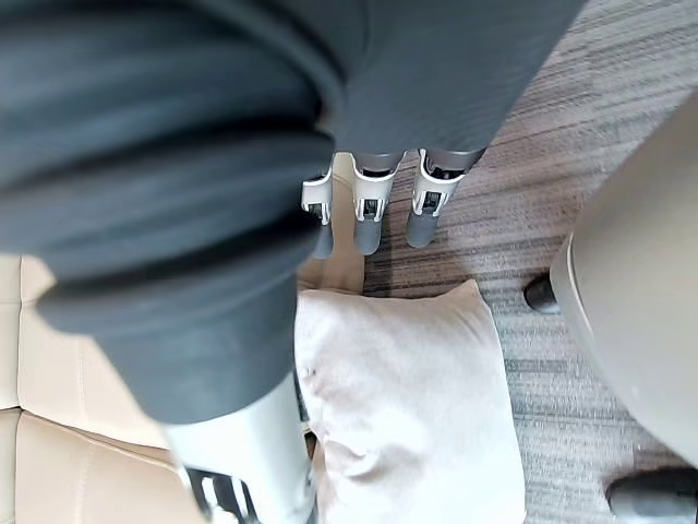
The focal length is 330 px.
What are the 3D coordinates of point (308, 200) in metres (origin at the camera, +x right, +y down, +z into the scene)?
(-0.013, -0.030, 0.128)

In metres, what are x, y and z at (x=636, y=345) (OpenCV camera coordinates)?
(0.171, 0.040, 0.188)

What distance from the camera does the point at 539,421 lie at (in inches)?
20.73

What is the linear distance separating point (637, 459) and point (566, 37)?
664 millimetres

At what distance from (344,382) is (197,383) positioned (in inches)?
11.34

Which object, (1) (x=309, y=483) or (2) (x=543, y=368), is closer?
(1) (x=309, y=483)

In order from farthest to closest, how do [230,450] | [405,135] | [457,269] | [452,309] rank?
[457,269] > [452,309] > [405,135] > [230,450]

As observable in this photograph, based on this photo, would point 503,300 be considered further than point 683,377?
Yes

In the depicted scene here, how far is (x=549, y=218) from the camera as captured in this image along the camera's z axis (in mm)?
535

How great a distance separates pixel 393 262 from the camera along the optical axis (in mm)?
659

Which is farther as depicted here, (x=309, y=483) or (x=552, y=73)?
(x=552, y=73)

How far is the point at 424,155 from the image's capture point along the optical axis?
0.12 metres

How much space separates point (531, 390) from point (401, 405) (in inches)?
12.37

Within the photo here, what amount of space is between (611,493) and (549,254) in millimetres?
364

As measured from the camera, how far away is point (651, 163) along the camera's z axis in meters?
0.17

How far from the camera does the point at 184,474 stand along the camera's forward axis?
71 millimetres

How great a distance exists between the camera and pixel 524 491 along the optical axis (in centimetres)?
53.1

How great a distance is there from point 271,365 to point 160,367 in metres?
0.02

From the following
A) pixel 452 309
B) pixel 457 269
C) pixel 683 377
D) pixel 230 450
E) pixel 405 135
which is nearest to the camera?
pixel 230 450

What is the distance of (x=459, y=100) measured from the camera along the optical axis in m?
0.08

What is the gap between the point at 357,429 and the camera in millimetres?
324

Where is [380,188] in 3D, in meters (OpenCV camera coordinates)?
(0.018, -0.041, 0.151)

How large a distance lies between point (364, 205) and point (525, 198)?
500 millimetres
